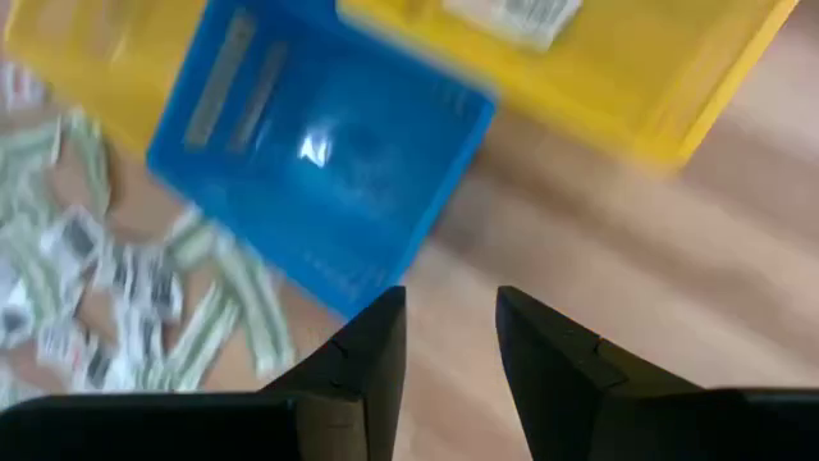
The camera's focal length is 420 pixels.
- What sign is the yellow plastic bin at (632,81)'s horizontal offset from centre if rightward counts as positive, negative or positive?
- Positive.
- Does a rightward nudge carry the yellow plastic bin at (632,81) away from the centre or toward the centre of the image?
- Away from the centre.
